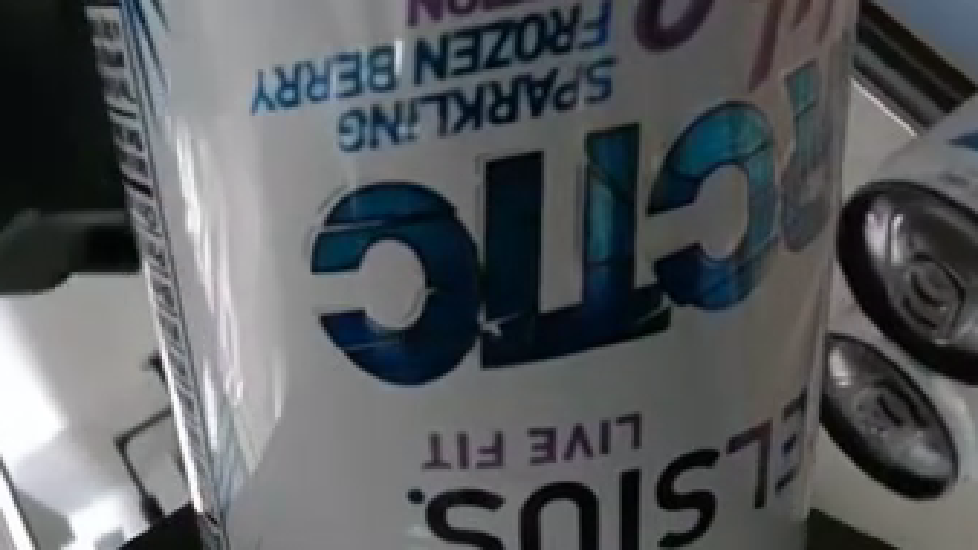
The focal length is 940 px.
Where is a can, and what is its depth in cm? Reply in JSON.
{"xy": [475, 79], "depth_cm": 5.6}
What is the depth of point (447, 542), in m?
0.067
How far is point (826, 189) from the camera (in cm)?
6.8
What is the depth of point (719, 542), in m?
0.071
